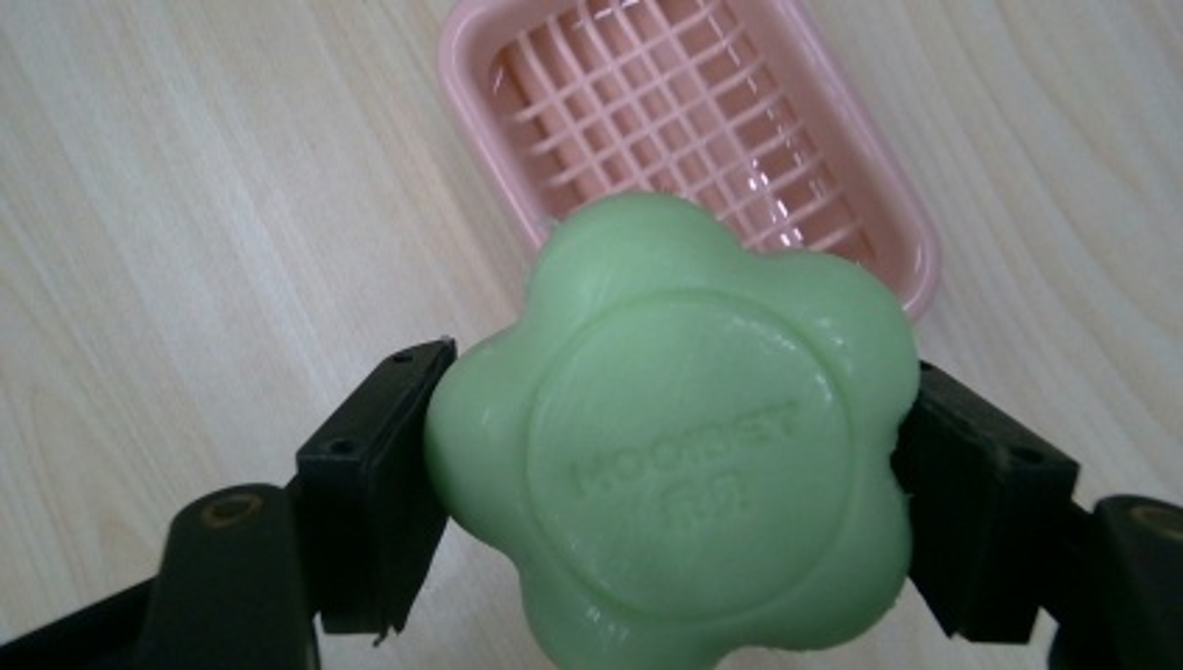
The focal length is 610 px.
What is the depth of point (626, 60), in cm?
15.6
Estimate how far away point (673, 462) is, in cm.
6.7
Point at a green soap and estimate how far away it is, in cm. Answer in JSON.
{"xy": [662, 425], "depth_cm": 6.6}
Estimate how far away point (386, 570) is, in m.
0.070
